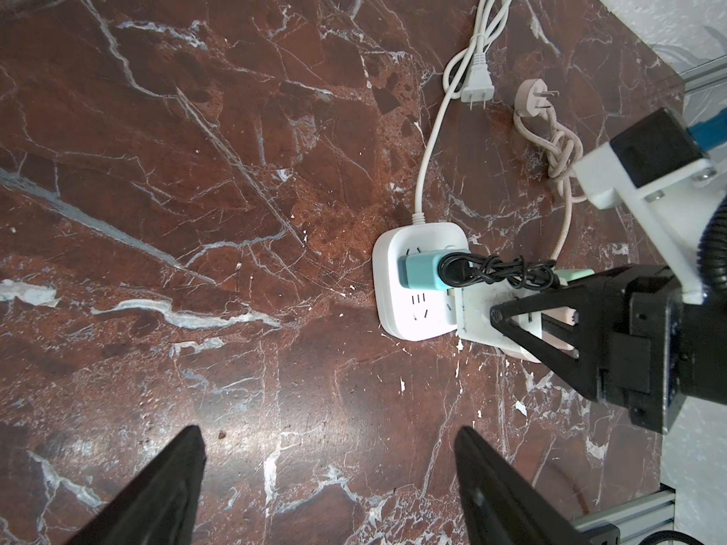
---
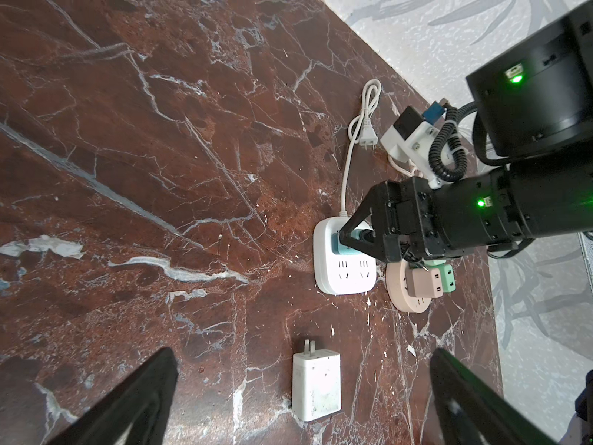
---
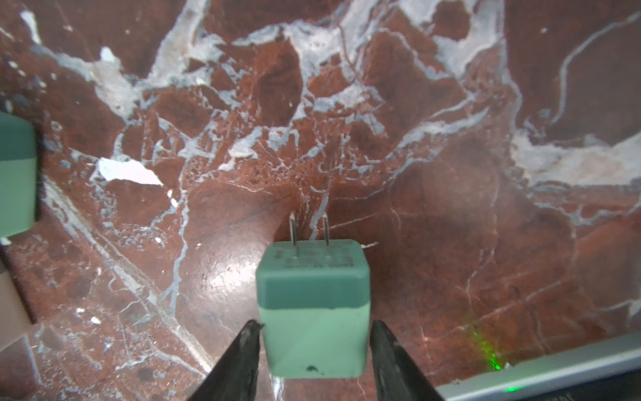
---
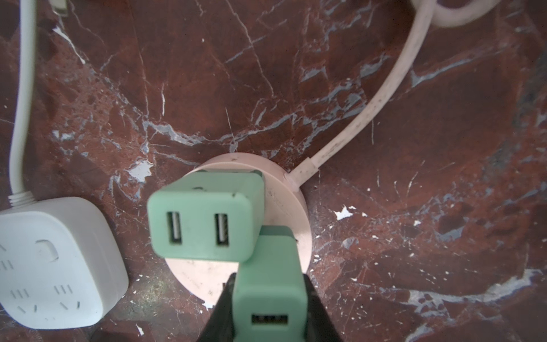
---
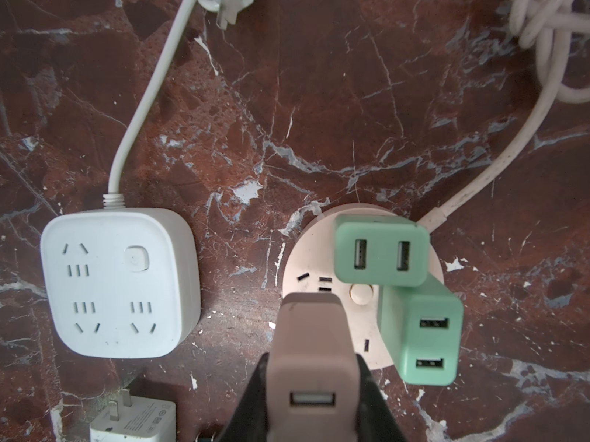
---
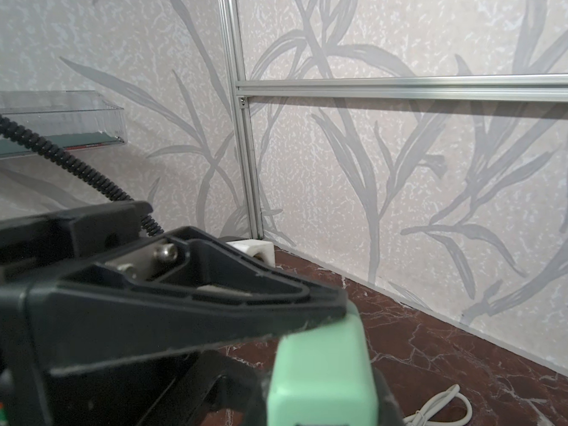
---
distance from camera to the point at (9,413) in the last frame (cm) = 8.2
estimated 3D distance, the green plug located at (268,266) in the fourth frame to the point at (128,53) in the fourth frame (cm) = 15.4
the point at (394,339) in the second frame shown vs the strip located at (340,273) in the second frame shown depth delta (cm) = 8.3
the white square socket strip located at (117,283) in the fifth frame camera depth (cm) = 17.5
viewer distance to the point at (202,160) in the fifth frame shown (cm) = 18.7
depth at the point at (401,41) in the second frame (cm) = 54.3
